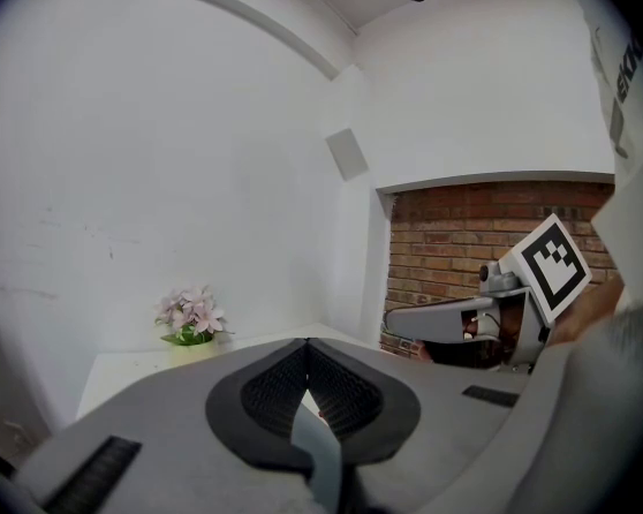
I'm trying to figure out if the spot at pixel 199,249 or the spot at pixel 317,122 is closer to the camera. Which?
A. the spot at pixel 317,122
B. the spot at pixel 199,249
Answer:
B
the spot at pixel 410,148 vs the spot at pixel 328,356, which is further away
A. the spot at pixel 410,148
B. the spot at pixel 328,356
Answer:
A
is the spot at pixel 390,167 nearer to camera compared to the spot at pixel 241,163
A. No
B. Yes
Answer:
A
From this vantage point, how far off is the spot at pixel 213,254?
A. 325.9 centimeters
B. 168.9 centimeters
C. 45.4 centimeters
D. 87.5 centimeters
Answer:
C
